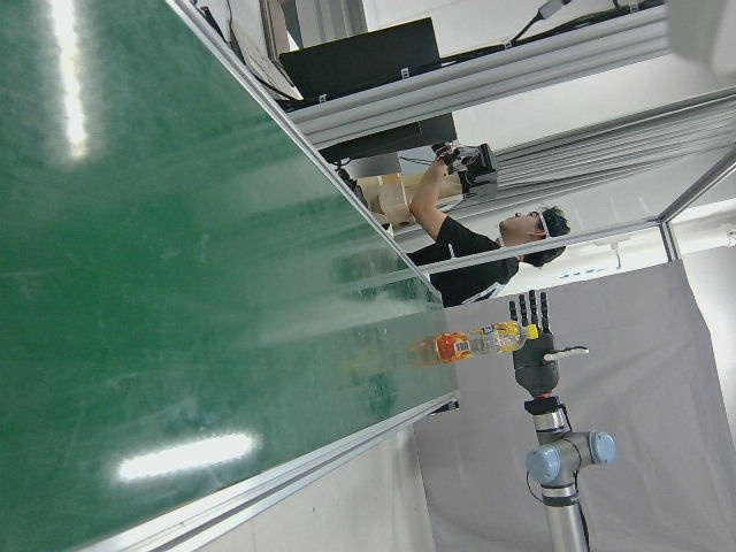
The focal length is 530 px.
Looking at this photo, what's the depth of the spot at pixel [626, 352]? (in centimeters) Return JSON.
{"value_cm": 160.6}
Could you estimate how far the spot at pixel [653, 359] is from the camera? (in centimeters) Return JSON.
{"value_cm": 158.2}
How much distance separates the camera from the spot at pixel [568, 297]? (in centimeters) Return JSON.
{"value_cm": 167.9}
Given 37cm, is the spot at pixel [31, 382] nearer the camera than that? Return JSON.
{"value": true}
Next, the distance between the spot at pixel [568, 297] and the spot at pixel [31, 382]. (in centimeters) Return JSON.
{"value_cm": 169.0}
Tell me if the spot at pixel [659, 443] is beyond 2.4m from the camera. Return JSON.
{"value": false}
